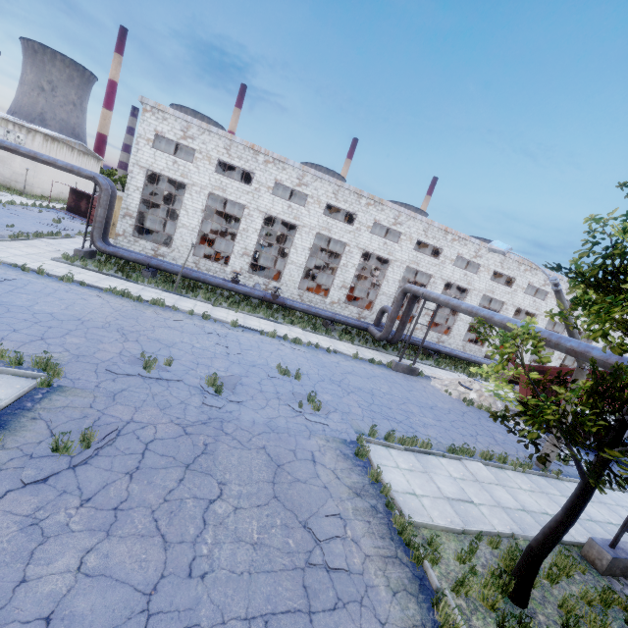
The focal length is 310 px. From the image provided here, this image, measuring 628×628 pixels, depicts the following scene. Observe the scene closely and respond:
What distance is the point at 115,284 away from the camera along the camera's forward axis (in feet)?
57.0

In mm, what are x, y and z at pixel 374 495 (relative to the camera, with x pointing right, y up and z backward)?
(1535, -4606, -7988)

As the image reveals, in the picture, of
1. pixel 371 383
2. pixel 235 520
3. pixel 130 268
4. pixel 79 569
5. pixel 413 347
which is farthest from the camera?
pixel 413 347

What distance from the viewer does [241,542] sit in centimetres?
561

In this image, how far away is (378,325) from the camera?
26156 mm

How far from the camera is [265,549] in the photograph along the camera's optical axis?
563cm

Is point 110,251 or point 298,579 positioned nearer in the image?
point 298,579

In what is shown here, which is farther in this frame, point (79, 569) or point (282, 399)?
point (282, 399)

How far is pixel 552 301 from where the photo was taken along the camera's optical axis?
33250 mm

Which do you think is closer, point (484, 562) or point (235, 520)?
point (235, 520)

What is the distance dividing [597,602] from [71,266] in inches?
965

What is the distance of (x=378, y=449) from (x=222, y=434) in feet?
16.4

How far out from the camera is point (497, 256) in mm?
30594

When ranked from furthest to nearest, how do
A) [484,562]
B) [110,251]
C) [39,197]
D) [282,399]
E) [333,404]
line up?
[39,197], [110,251], [333,404], [282,399], [484,562]

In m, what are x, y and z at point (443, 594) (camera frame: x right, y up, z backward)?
(2.28, -4.95, -5.55)

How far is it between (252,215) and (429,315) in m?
18.9

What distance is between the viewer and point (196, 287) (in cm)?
2283

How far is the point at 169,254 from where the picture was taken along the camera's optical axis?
81.5 ft

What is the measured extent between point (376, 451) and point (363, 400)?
3.61 m

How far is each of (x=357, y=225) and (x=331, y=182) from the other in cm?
419

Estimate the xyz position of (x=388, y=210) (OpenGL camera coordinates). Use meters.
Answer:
(6.45, 9.01, -27.33)

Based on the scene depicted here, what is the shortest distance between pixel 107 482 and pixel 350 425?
24.2 feet

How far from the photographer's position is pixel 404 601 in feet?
18.3
